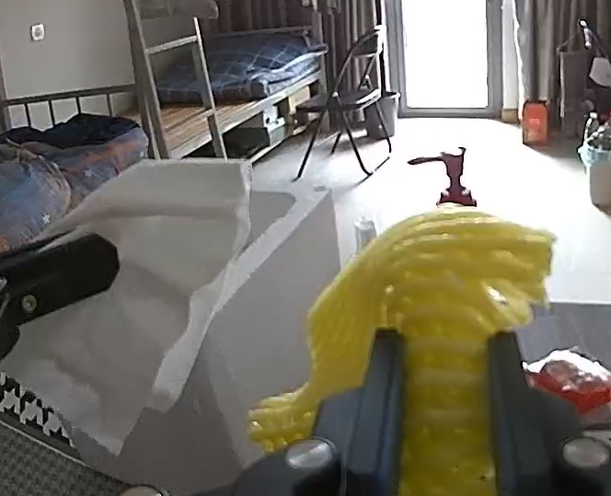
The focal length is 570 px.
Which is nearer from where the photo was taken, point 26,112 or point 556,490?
point 556,490

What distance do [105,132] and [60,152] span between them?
19.4 centimetres

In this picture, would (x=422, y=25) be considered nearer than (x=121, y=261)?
No

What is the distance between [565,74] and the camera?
283.5cm

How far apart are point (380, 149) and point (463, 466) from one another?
10.828 feet

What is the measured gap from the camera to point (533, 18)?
10.343ft

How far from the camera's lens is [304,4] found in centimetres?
331.6

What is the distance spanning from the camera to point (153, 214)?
0.590 ft

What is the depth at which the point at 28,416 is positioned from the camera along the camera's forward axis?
449 mm

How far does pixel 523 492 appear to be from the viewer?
7.0 cm

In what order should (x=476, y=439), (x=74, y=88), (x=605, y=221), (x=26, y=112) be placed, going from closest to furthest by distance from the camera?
(x=476, y=439) → (x=605, y=221) → (x=26, y=112) → (x=74, y=88)

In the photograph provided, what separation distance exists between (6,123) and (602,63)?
10.214 feet

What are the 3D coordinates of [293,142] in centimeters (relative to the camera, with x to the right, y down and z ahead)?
(-8.2, -66.3, 354.7)

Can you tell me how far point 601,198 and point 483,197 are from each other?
56.0 cm

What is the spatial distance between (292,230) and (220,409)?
0.379 ft

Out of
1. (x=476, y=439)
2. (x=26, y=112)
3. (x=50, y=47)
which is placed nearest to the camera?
(x=476, y=439)

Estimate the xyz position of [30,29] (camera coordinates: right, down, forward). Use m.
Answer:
(-1.478, -1.045, 2.510)

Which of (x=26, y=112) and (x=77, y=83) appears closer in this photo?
(x=26, y=112)

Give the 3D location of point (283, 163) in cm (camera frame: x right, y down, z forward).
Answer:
(-13.1, -48.4, 325.8)

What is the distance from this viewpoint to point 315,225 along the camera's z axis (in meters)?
0.368

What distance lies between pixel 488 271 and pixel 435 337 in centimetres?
2.1

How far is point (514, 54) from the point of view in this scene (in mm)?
3422

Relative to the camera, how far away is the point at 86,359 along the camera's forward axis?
177 millimetres
